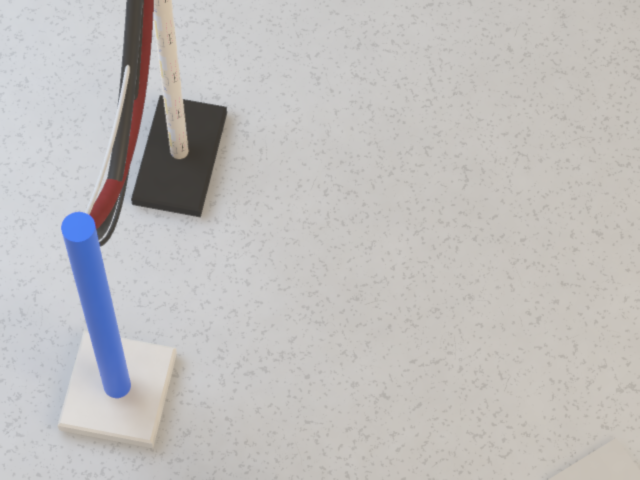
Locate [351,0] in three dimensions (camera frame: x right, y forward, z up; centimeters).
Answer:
(2.9, 157.4, 21.8)

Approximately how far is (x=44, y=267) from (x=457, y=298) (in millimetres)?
346

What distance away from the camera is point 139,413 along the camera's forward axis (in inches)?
54.32

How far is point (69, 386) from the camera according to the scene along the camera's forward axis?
1.390m

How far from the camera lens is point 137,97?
49.12 inches

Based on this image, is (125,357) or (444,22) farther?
(444,22)

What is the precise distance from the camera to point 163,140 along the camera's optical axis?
58.66 inches

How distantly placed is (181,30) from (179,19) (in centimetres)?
1.2

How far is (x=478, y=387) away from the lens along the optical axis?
141.0 centimetres

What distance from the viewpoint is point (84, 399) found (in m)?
1.384

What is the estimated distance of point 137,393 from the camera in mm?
1387

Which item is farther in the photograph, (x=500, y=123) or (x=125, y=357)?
(x=500, y=123)

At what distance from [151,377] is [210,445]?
0.073 m

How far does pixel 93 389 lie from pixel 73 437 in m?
0.041

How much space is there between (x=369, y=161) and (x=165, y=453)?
1.030 ft

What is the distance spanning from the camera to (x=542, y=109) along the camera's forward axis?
1.526 metres

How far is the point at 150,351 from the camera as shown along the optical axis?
1.403 meters

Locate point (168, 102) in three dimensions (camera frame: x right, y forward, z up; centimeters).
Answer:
(-12.2, 139.9, 11.1)

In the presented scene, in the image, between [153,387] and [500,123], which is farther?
[500,123]

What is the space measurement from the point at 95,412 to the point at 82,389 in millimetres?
23

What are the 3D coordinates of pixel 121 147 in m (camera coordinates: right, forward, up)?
(-0.140, 1.221, 0.065)
